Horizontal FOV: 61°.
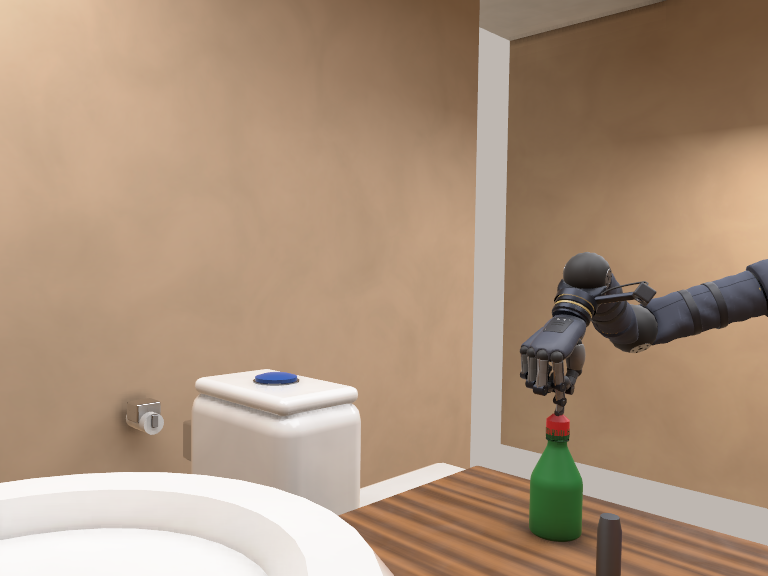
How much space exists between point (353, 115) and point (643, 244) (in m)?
1.964

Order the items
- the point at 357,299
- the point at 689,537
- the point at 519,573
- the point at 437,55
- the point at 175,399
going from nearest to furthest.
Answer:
the point at 519,573 → the point at 689,537 → the point at 175,399 → the point at 357,299 → the point at 437,55

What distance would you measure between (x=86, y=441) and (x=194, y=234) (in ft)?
2.375

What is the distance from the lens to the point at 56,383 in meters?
1.892

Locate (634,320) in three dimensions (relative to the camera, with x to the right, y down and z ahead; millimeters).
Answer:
(457, 59, 1197)

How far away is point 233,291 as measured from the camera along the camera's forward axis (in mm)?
2308

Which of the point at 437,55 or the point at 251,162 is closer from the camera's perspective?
the point at 251,162

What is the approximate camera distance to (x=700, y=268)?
3.520 m

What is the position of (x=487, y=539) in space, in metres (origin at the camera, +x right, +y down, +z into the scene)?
(0.150, 0.364, 0.950)

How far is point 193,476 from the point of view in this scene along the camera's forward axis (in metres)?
0.768

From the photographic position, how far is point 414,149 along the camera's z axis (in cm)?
296.5

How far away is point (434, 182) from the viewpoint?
3075 mm

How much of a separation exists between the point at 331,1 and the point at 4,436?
1.911m

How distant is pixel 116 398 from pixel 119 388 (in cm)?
3.1

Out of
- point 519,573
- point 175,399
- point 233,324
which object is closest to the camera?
point 519,573

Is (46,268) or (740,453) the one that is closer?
(46,268)

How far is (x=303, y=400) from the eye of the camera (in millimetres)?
1399

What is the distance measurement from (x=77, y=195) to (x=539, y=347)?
1518 millimetres

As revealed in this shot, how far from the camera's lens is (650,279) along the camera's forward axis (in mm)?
3707

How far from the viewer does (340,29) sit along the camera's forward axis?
8.590 feet

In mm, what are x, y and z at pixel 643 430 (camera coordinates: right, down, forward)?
(1483, 814, 3751)

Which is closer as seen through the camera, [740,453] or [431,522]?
[431,522]

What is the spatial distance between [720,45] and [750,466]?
218.8 centimetres
